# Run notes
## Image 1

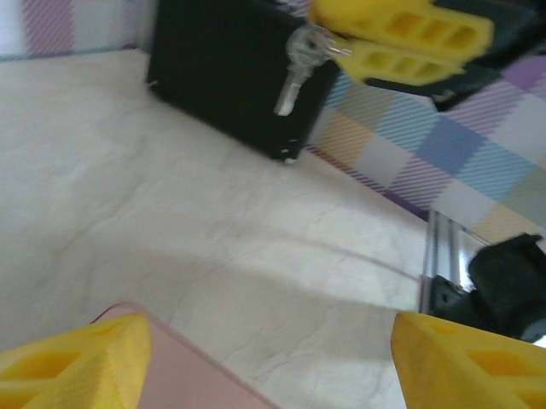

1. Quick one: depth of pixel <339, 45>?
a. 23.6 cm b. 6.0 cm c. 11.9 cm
c.
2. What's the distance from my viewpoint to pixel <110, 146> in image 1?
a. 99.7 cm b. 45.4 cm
b.
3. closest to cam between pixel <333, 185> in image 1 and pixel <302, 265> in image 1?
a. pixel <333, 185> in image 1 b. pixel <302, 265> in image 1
b.
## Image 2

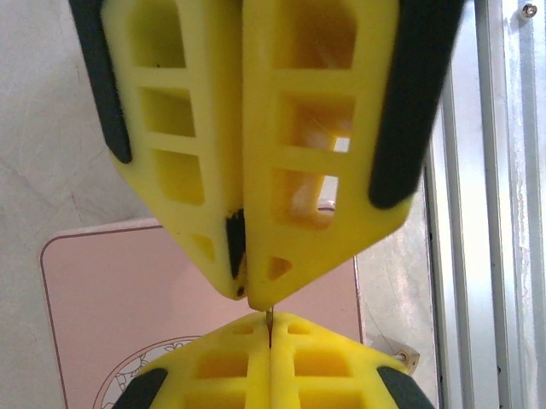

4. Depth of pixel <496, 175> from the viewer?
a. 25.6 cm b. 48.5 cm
a.
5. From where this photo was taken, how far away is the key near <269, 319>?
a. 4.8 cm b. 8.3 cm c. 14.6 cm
b.
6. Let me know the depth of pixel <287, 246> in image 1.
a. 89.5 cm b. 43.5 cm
b.
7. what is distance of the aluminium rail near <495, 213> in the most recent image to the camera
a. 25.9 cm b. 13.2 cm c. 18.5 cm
a.
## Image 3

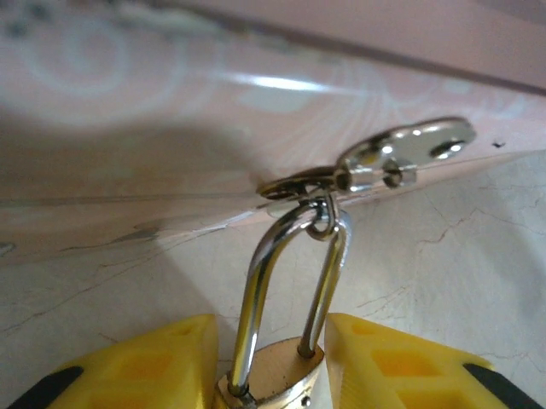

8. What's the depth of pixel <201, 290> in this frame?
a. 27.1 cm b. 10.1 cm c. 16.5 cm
b.
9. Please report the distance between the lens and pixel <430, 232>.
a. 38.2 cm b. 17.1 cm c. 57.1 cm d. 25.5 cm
b.
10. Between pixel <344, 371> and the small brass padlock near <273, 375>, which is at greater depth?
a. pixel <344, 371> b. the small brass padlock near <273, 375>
b.
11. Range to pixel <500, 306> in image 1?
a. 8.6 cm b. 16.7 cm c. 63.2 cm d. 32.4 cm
d.
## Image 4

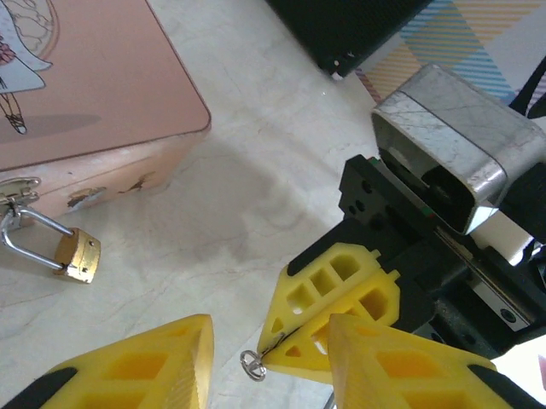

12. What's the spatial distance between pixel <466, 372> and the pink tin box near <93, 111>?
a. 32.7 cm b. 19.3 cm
b.
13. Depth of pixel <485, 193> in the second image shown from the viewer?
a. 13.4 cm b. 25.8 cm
b.
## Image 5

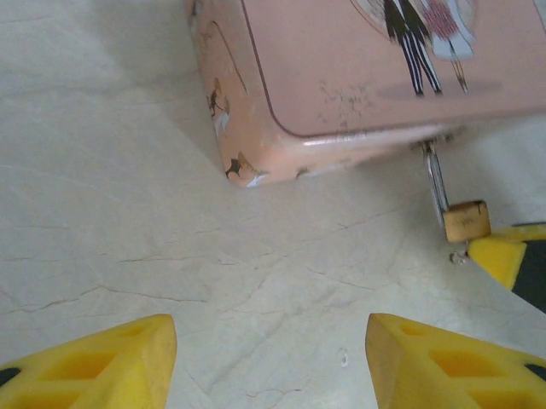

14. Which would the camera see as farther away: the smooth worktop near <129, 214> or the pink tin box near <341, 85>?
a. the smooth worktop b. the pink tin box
a.
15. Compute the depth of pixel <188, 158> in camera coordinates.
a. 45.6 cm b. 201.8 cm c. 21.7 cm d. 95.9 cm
c.
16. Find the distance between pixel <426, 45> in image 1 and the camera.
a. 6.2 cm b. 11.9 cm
b.
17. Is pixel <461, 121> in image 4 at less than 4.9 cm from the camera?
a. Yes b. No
b.
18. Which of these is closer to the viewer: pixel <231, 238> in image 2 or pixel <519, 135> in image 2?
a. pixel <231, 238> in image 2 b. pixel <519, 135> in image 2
a.
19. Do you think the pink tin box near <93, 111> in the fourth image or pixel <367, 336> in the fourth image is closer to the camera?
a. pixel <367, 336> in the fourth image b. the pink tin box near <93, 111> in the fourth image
a.
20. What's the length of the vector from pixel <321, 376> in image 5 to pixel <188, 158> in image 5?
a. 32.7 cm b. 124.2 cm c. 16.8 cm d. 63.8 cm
c.
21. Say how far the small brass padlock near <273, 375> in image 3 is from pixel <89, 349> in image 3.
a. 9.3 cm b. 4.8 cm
b.
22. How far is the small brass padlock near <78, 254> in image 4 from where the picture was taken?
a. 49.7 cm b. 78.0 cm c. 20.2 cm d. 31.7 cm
c.
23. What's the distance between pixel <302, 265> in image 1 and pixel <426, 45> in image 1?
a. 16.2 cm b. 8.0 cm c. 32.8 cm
c.
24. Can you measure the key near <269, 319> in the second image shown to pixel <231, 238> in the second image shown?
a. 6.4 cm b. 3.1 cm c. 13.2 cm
b.
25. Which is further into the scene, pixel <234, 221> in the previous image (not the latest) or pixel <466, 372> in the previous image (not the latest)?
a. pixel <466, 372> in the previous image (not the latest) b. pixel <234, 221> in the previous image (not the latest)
b.
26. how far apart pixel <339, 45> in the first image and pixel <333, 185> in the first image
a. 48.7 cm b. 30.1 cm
a.
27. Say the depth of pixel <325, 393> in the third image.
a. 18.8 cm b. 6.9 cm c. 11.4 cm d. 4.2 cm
c.
